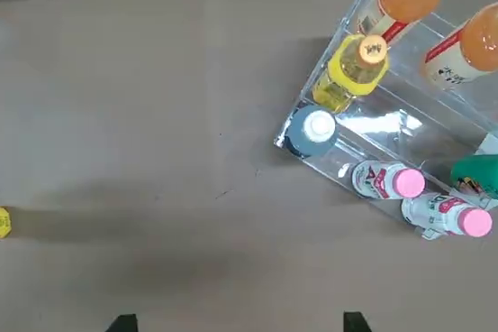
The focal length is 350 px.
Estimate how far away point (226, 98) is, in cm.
65.4
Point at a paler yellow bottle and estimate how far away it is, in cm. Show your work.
Location: (357, 67)
Edge pixels: (331, 58), (375, 87)
Apparent size = √((375 - 331)² + (87 - 58)²) = 53 px
Physical size ≈ 6.0 cm
Depth = focal length × physical size / apparent size = 350 × 6.0 / 53 = 39.6 cm
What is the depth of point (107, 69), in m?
0.65
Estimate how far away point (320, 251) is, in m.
0.68
